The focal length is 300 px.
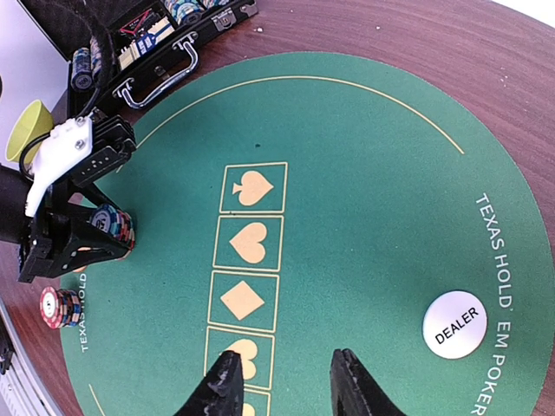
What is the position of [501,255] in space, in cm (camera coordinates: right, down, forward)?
(15.9, 3.6, 17.0)

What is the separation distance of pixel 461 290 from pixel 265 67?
0.884 ft

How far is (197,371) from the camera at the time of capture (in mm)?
203

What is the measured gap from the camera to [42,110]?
0.336 m

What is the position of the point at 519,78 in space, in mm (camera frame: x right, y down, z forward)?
(234, -126, 206)

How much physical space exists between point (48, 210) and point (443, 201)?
29.4cm

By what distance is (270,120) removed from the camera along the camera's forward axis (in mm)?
257

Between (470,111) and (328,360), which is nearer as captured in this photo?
(328,360)

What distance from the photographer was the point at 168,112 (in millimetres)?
299

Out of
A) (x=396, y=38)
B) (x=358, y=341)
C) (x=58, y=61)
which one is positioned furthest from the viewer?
(x=58, y=61)

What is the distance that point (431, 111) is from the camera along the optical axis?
21.8cm

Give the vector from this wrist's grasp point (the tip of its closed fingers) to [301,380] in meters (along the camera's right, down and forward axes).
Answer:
(0.012, 0.069, 0.091)

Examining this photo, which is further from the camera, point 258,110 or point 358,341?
point 258,110

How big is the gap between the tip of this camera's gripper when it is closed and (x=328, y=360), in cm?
10.9

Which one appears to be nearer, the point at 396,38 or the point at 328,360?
the point at 328,360

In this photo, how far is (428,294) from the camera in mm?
179

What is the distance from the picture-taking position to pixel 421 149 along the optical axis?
21.2cm

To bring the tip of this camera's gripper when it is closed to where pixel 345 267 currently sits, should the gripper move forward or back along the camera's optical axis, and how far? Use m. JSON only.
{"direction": "forward", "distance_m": 0.109}

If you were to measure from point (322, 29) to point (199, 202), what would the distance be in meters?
0.227

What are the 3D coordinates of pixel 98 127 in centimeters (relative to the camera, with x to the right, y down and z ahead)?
(-12.2, -5.2, 16.6)

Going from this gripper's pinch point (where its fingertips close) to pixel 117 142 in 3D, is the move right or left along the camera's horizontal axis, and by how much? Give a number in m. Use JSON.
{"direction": "left", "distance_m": 0.108}

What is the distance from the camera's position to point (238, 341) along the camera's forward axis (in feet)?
0.666

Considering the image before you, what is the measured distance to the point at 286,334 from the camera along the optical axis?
0.643 feet

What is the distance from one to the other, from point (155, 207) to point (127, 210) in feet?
0.130

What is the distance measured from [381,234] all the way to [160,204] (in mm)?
196

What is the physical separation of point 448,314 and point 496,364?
57 mm

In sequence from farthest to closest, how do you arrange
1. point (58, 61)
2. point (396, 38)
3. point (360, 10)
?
point (58, 61) → point (360, 10) → point (396, 38)
